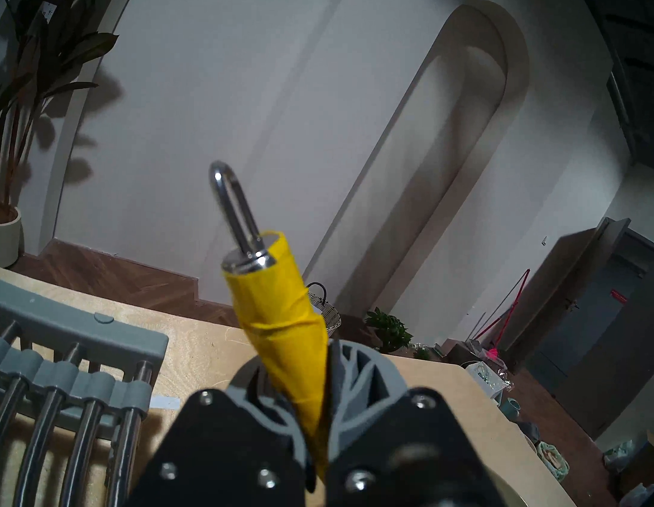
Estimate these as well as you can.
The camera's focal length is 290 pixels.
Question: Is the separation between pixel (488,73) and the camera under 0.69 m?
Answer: no

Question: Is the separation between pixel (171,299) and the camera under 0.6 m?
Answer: no

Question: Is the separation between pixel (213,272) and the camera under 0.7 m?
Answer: no

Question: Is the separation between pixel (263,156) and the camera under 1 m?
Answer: no

